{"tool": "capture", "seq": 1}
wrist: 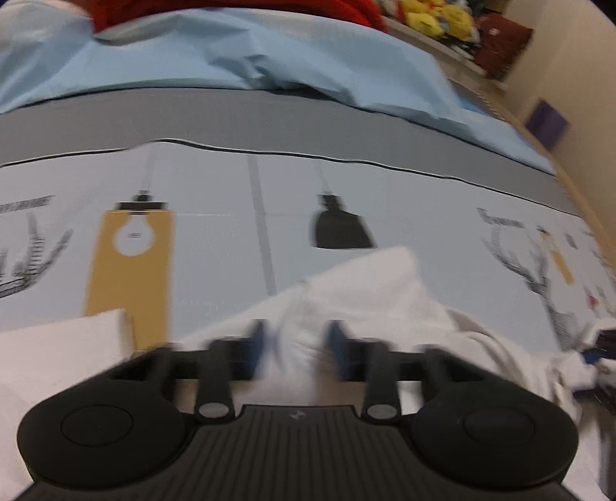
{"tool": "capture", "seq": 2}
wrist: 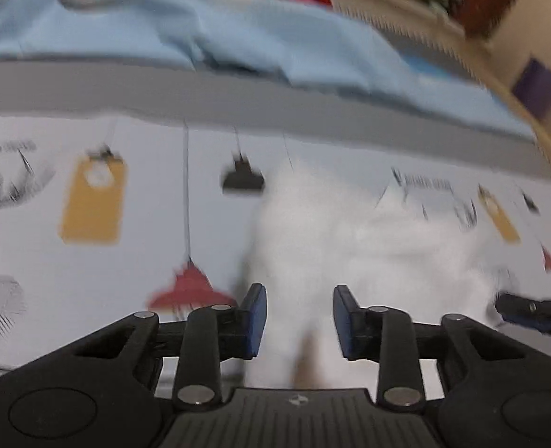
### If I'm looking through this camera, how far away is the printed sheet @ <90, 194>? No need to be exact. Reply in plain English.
Around 33 cm.

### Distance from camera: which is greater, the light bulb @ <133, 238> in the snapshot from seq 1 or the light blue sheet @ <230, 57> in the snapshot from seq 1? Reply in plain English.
The more distant is the light blue sheet.

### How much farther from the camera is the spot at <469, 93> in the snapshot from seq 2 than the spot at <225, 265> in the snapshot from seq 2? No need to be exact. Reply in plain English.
59 cm behind.

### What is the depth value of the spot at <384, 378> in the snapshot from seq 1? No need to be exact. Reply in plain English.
About 8 cm.

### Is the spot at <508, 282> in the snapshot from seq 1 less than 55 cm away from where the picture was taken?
yep

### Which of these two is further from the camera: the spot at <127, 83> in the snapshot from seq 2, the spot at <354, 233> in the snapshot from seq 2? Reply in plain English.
Farther: the spot at <127, 83> in the snapshot from seq 2

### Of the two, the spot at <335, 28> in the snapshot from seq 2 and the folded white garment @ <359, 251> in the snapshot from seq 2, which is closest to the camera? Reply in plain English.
Should be the folded white garment @ <359, 251> in the snapshot from seq 2.

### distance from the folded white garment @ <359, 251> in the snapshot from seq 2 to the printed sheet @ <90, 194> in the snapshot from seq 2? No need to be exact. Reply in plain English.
It's about 29 cm.

